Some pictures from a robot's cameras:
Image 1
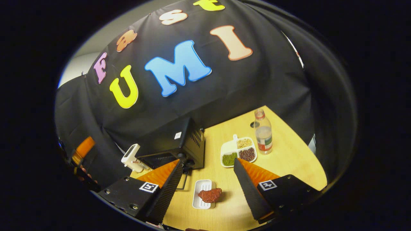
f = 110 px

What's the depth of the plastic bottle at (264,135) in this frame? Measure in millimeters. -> 286 mm
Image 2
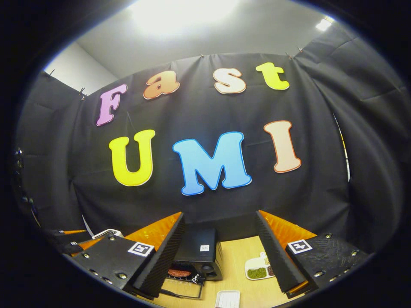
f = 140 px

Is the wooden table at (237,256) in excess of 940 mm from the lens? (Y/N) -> N
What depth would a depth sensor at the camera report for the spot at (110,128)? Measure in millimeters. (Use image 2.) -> 669 mm
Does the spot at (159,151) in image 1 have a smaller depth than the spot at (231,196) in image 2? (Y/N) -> Y
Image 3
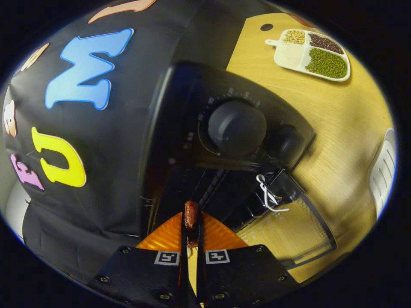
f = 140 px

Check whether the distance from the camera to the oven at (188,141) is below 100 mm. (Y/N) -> Y
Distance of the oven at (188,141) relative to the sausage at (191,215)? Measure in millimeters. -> 73 mm
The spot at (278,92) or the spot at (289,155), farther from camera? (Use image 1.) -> The spot at (278,92)
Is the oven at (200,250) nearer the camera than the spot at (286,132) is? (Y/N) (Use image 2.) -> Y
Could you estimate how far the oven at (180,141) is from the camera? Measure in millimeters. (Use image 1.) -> 373 mm
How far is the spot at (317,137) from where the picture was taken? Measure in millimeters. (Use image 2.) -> 550 mm
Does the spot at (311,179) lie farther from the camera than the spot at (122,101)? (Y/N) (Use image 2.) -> N
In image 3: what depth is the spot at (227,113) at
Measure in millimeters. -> 75 mm
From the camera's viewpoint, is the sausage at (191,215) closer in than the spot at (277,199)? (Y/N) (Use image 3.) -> Y
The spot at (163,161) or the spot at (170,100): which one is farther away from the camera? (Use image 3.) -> The spot at (163,161)
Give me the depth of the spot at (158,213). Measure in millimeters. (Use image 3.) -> 129 mm
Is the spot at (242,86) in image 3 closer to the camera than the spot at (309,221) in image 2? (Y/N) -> Y
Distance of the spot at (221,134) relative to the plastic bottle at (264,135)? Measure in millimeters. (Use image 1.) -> 314 mm
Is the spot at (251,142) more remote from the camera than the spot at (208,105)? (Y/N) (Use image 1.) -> N
